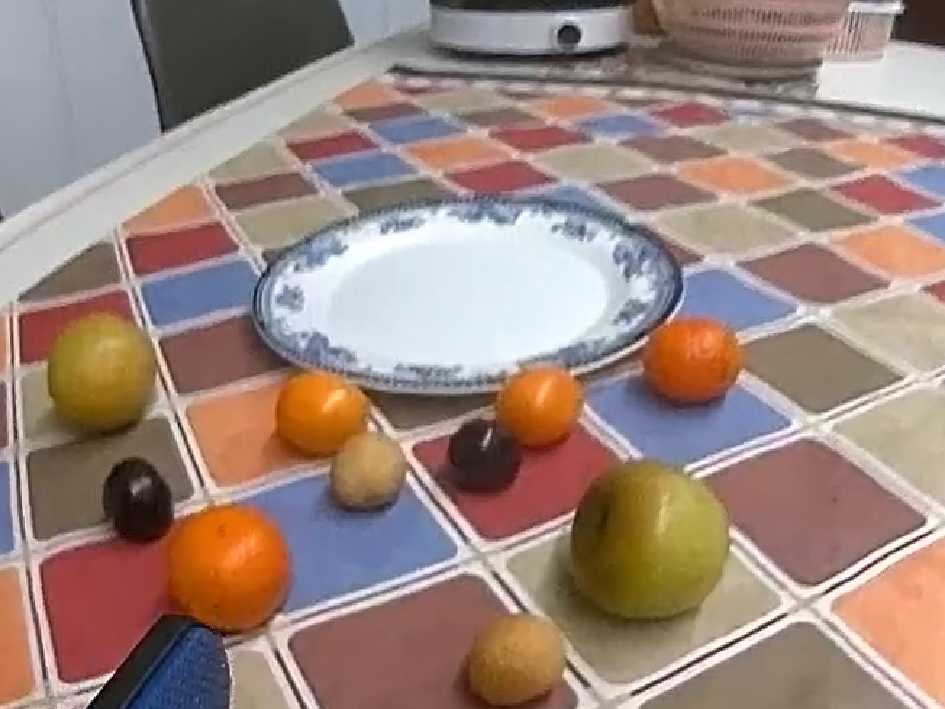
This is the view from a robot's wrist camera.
(1) width of the big yellow-green fruit located at 652,531? Roughly is fine. Write numbers in words.
Solution: Five centimetres.
(2) How far are the blue-rimmed plate located at 435,295 and the big yellow-green fruit located at 652,531 from each other? Roughly is fine. Write numbers in words.
Solution: Twenty-four centimetres.
